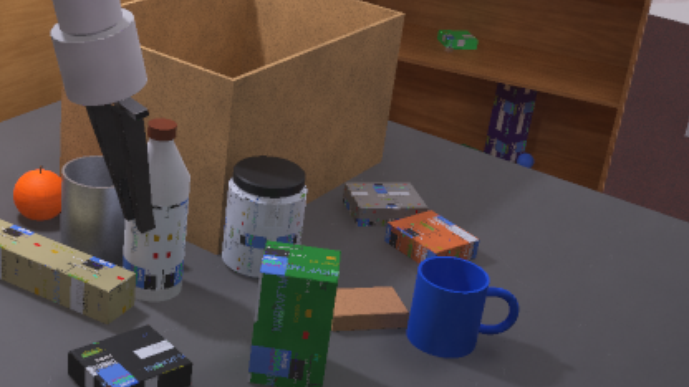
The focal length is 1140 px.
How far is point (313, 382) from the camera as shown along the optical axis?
3.649 feet

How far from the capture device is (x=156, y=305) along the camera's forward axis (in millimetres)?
1217

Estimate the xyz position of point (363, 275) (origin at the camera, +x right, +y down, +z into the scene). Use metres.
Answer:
(0.021, 0.095, 1.335)

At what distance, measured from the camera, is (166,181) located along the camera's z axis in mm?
1164

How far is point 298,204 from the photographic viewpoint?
126.6 cm

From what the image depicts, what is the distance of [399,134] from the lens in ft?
5.661

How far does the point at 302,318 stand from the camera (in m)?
1.081

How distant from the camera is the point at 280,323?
108.4 centimetres

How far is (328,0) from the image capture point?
1.584 meters

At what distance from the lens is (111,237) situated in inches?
49.54
